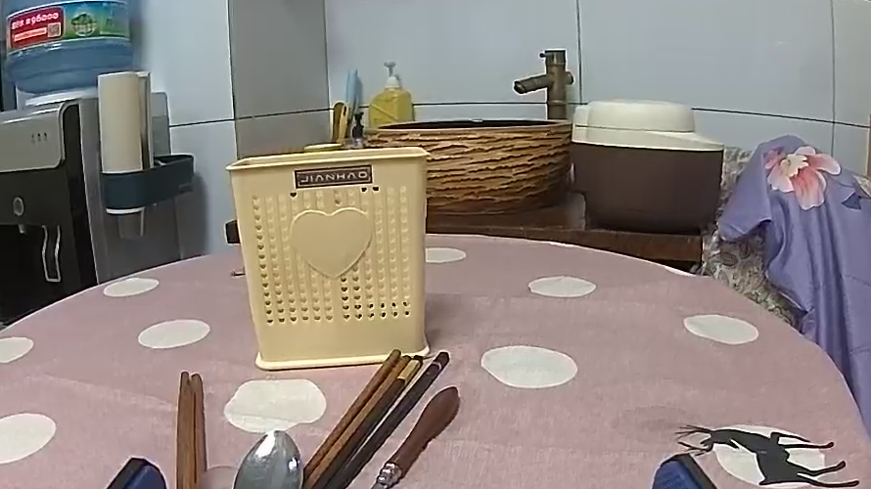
Turn this picture through a full turn: is the metal spoon at (267, 486) then on the right or left of it?

left

If only the left half of the picture were blacked out, would the metal spoon at (267, 486) be mostly blacked out too?

yes

